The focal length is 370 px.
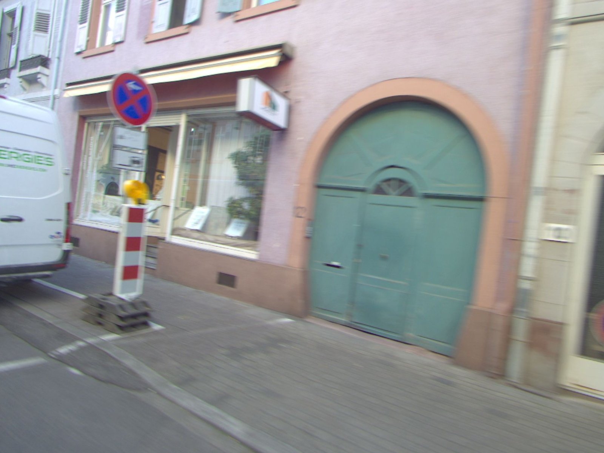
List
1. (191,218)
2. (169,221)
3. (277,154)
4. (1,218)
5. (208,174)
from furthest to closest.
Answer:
(169,221) > (208,174) > (191,218) > (277,154) > (1,218)

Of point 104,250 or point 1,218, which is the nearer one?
point 1,218

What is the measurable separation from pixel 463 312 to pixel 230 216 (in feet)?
14.3

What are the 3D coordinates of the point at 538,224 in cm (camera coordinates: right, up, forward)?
(265, 2, 408)

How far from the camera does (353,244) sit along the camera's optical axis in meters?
5.62

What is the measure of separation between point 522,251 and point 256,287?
3.94 metres

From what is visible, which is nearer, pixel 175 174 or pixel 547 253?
pixel 547 253

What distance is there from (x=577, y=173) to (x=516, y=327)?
1.78 m

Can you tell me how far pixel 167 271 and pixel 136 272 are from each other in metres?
3.08

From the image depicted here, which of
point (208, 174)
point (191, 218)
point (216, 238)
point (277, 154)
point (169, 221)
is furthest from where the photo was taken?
point (169, 221)

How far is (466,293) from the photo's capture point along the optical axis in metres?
4.69

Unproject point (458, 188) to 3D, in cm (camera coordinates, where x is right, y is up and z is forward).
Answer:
(205, 48, 484)

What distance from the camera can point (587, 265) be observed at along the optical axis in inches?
160

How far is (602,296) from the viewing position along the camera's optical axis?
13.1 feet

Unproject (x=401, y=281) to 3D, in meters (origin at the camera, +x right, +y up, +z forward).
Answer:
(1.40, -0.75, 5.20)

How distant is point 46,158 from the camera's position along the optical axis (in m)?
5.17

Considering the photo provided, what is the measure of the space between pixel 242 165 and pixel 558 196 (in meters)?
5.13

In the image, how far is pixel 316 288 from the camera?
589 centimetres

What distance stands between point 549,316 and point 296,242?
351cm

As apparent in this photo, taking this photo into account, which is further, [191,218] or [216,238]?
[191,218]

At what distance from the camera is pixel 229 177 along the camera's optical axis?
7971 mm

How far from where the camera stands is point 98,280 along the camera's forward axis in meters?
7.02

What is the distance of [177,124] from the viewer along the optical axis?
26.4 ft
